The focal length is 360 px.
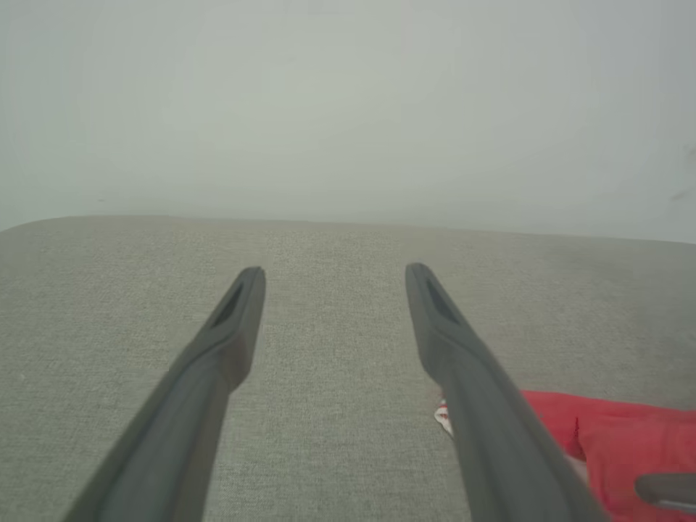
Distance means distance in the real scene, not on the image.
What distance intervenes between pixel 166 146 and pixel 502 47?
56.6cm

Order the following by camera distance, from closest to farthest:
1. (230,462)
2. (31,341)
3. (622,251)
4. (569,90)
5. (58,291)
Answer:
(230,462) < (31,341) < (58,291) < (622,251) < (569,90)

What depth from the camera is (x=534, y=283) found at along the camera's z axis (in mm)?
390

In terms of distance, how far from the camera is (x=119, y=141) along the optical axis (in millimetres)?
575

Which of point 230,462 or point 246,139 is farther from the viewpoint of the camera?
point 246,139

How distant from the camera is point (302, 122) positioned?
574 millimetres

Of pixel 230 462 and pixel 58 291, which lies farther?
pixel 58 291

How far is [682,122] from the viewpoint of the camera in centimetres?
61.1

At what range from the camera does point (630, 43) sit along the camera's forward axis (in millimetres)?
538

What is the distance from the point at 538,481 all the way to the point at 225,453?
21.3 cm

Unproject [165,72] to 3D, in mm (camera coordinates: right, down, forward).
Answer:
(-276, -287, 523)

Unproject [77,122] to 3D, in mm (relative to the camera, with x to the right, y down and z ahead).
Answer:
(-437, -223, 556)

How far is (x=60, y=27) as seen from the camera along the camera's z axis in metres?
0.482

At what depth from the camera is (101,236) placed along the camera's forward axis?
16.44 inches

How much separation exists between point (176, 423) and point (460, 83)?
0.623 meters

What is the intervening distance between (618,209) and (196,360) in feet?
2.865

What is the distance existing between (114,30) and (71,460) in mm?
560

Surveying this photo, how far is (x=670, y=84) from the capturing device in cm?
57.5

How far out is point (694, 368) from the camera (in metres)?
0.301

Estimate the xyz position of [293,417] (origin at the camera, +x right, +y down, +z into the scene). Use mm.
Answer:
(-36, 105, 241)

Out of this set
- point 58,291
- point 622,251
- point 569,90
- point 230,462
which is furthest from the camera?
point 569,90

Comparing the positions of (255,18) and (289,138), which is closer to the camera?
(255,18)

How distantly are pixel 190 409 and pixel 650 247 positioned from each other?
64.0cm
